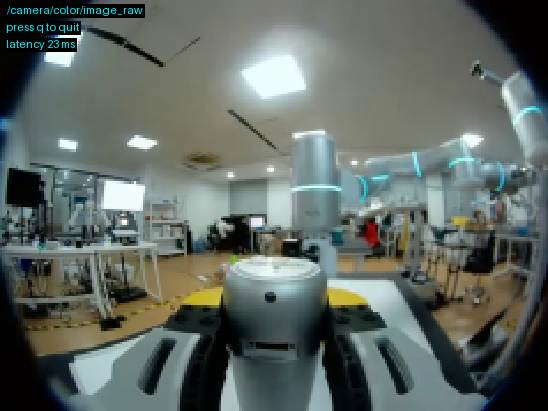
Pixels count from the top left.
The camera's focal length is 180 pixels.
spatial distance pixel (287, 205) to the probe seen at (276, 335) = 17.3 feet
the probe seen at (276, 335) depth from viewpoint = 0.2 feet
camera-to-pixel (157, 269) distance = 9.8 feet
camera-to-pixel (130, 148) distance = 9.4 feet
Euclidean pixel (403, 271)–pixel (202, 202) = 17.9 feet
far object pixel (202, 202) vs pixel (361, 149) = pixel (202, 202)
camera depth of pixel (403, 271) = 6.3 feet
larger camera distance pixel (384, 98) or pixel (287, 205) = pixel (287, 205)
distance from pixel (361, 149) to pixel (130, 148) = 17.2 feet
